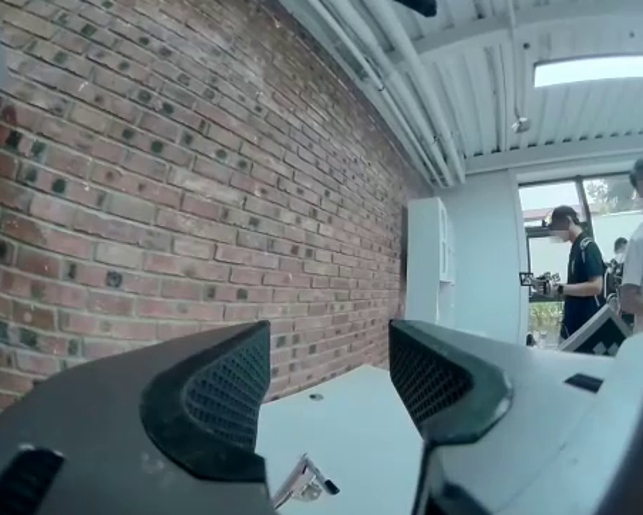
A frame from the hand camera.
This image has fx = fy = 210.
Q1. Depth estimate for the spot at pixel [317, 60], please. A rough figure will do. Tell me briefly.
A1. In camera coordinates, the spot at pixel [317, 60] has a depth of 0.9 m.

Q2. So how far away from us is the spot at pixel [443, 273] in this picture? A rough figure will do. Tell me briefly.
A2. Along the camera's viewing axis, the spot at pixel [443, 273] is 1.5 m out.

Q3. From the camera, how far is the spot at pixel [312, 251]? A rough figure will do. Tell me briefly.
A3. The distance between the lens and the spot at pixel [312, 251] is 0.9 m.

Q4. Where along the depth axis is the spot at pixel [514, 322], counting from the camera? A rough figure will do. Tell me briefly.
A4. The camera is separated from the spot at pixel [514, 322] by 1.9 m.

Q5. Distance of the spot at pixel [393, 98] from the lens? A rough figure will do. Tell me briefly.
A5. The z-distance from the camera to the spot at pixel [393, 98] is 1.3 m.

